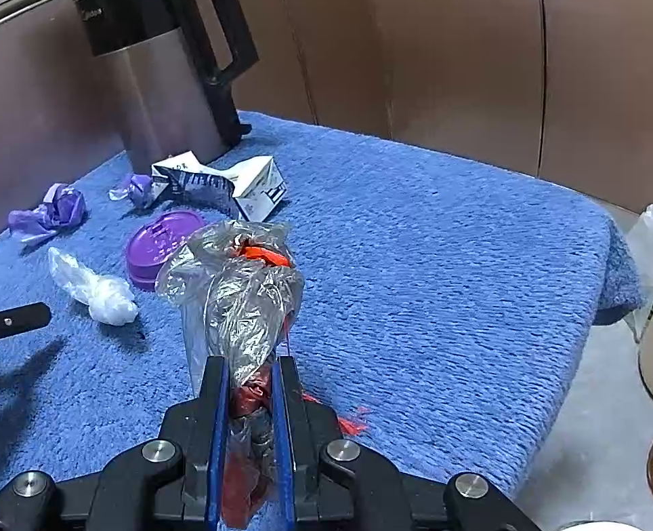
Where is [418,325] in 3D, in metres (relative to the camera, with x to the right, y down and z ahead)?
(0.056, 0.035, 0.244)

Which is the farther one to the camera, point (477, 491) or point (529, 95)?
point (529, 95)

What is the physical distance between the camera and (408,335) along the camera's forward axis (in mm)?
240

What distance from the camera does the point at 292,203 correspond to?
14.31 inches

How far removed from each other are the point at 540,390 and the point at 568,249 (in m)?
0.120

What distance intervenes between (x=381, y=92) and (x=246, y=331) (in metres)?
1.075

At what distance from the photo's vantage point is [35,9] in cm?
37.5

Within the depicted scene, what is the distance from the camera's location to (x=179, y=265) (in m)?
0.157

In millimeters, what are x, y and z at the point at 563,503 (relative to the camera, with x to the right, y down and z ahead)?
(396, 366, 508)

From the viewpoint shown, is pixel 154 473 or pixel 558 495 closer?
pixel 154 473

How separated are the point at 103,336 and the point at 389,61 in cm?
99.7

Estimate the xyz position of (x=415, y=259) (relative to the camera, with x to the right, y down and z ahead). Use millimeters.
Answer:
(62, -4, 287)

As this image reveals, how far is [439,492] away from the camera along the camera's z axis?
74 mm

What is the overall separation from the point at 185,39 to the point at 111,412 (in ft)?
1.201

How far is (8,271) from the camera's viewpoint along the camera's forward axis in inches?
14.26

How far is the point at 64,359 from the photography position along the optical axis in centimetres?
26.0

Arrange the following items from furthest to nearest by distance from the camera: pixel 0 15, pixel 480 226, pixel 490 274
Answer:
1. pixel 0 15
2. pixel 480 226
3. pixel 490 274

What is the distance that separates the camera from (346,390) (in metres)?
0.219

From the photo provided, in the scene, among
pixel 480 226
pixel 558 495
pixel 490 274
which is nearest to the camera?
pixel 490 274

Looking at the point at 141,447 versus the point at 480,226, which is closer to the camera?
the point at 141,447

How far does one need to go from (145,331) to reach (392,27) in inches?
38.16

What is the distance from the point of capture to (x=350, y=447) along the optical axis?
0.082 metres

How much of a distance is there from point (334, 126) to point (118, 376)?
0.838m
